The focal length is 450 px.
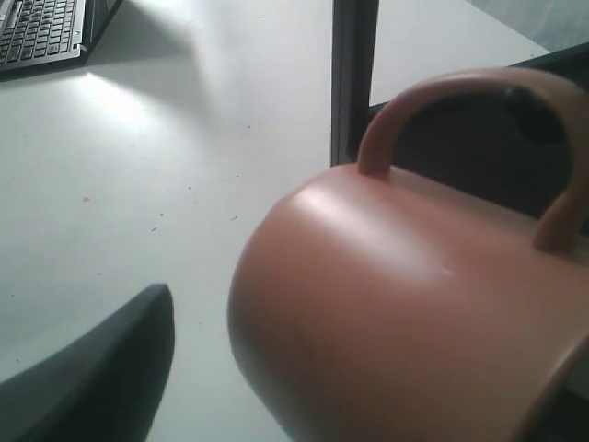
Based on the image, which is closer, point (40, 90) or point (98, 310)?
point (98, 310)

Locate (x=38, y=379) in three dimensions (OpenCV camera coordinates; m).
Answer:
(-0.042, 0.029, 0.075)

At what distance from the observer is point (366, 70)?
194 mm

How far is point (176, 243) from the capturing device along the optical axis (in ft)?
1.353

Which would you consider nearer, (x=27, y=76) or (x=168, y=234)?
(x=168, y=234)

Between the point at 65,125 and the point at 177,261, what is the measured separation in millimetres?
251

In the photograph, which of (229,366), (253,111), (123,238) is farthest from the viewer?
(253,111)

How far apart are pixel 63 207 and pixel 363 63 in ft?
1.201

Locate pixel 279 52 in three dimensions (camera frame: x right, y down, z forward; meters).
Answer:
(-0.019, -0.201, 0.611)

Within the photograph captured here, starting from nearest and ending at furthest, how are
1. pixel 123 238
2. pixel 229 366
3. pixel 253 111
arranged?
pixel 229 366 → pixel 123 238 → pixel 253 111

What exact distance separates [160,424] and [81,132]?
346 millimetres

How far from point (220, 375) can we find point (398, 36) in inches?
19.36

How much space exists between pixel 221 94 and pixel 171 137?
9.0 cm

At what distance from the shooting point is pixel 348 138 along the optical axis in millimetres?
211

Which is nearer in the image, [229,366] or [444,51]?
[229,366]

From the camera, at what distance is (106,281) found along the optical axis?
1.279 feet

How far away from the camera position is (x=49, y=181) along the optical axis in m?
0.471

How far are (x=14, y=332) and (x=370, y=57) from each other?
13.67 inches

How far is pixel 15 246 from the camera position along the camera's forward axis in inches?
16.52

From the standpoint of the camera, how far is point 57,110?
1.807 feet

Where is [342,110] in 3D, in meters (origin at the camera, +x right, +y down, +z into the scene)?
(0.023, -0.042, 0.206)

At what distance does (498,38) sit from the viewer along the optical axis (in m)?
0.595

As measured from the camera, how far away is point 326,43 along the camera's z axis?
61.7 cm
